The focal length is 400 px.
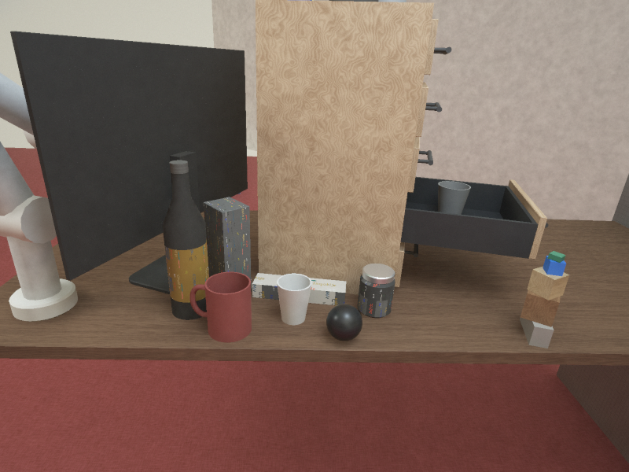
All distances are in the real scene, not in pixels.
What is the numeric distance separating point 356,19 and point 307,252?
0.462 metres

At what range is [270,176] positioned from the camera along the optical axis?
838 mm

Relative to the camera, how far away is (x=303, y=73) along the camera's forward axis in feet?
2.448

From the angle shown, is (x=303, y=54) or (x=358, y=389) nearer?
(x=303, y=54)

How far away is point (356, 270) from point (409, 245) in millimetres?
342

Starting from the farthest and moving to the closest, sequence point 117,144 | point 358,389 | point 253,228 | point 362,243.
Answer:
point 358,389 > point 253,228 > point 362,243 > point 117,144

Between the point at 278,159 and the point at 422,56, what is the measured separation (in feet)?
1.070

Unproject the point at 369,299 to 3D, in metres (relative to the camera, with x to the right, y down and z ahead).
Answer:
(0.108, 0.125, 0.799)

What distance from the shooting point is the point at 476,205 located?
1.063 m

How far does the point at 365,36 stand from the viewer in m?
0.699

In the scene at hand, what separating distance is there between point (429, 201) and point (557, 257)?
415 mm

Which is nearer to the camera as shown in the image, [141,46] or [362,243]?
[141,46]

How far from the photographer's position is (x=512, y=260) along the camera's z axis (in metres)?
1.094

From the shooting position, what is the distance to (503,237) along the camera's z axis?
2.639 ft

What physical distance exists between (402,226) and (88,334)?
0.637 m

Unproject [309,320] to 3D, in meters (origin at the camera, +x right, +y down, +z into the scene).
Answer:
(-0.010, 0.168, 0.799)

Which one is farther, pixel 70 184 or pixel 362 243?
pixel 362 243

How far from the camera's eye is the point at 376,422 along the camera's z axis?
1455mm

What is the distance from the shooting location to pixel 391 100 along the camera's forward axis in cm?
72.8

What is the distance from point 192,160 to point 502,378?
1.535 m

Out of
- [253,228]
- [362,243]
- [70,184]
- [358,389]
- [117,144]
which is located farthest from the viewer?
[358,389]

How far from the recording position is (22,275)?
740 mm

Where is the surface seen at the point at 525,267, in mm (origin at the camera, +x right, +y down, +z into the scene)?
(557, 82, 1062)
